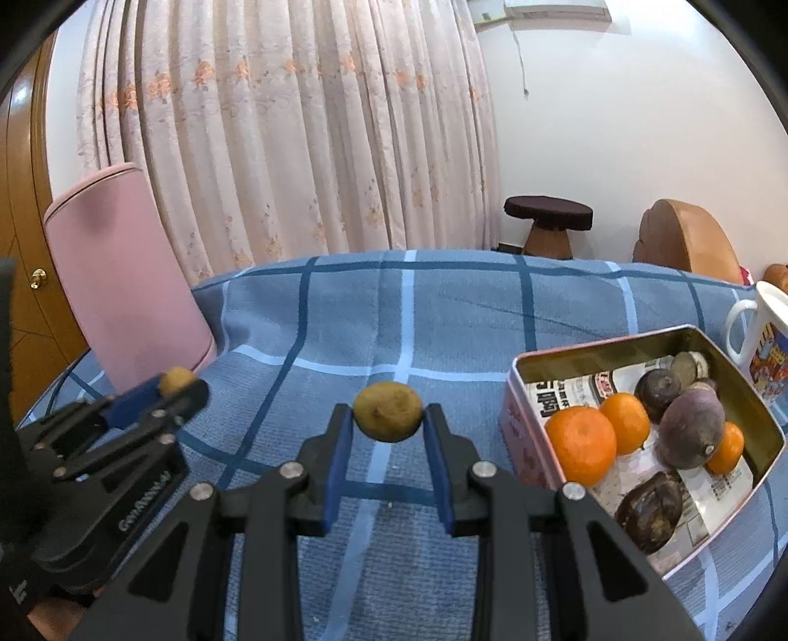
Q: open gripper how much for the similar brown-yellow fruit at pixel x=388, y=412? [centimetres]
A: 2.8
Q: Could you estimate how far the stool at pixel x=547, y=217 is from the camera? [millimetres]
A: 1575
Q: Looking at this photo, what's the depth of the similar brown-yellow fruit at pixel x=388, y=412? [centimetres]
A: 11.5
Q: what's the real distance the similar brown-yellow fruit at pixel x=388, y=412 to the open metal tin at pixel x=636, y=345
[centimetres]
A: 20.1
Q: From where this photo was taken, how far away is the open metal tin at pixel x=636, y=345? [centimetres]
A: 17.2
